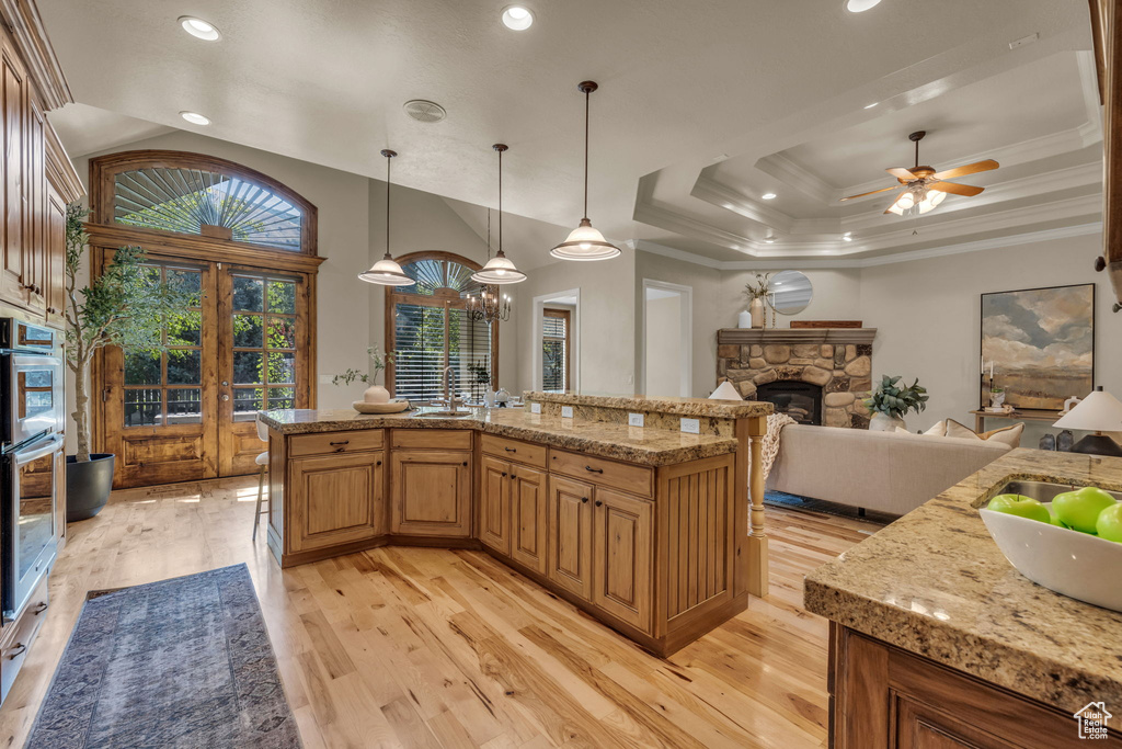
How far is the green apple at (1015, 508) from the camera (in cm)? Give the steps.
Opposite edges: (988, 503), (1051, 518)
Real size ≈ 10.1 cm
Size in pixels = √((1051 − 988)² + (518 − 503)²) = 65 px
Focal length ≈ 490 px
Distance = focal length × real size ÷ size in pixels = 490 × 10.1 ÷ 65 = 76.1 cm
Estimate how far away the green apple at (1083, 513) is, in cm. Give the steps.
Opposite edges: (1051, 501), (1116, 501)
Real size ≈ 9.2 cm
Size in pixels = 1116 − 1051 = 65 px
Distance = focal length × real size ÷ size in pixels = 490 × 9.2 ÷ 65 = 69.4 cm
